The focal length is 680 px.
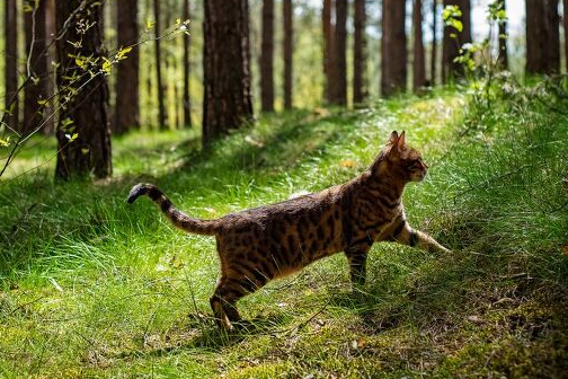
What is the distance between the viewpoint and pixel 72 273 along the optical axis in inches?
198

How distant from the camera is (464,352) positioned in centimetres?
352

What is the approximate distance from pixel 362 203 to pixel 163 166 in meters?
5.26

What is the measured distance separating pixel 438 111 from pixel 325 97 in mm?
17184

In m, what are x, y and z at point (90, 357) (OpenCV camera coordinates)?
(-1.14, 0.98, 3.98)

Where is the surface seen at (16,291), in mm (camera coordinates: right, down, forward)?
(-1919, 733, 4809)

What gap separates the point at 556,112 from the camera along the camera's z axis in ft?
20.5

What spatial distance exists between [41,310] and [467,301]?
9.00ft

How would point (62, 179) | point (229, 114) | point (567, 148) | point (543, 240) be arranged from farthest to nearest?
point (229, 114)
point (62, 179)
point (567, 148)
point (543, 240)

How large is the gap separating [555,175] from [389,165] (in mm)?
1112

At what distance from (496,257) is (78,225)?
3477mm

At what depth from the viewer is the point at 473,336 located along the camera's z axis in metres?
3.66

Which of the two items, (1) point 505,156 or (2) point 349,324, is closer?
(2) point 349,324

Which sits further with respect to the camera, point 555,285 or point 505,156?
point 505,156

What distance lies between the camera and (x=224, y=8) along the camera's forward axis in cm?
954

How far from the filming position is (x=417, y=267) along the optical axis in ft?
14.9

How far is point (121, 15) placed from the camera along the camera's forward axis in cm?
1507

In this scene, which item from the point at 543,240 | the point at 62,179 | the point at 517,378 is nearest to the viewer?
the point at 517,378

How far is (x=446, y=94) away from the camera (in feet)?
28.6

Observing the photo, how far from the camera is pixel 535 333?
11.6ft

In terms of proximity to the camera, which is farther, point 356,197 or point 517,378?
point 356,197

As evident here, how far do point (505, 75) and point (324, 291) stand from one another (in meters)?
3.79

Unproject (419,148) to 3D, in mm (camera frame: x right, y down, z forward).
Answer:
(1308, -400, 6689)
